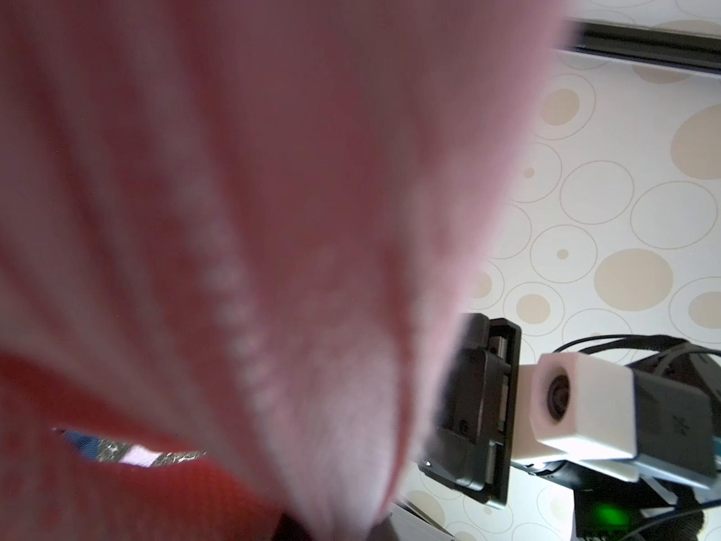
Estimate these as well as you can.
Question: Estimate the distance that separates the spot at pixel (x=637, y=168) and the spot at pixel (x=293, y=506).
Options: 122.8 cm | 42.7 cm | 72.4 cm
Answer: 72.4 cm

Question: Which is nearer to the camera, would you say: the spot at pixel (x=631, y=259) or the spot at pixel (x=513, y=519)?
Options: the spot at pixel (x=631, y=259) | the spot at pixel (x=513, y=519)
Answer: the spot at pixel (x=631, y=259)

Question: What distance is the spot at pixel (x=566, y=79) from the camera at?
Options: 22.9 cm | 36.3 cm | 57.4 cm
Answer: 57.4 cm

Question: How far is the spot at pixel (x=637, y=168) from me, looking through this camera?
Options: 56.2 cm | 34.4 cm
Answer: 56.2 cm

